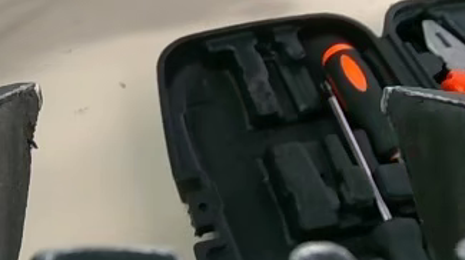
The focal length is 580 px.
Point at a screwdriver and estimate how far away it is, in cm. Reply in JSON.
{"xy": [356, 87], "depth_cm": 32.8}
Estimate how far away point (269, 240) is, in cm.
27.8
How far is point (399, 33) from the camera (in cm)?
37.5
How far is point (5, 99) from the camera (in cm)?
8.5
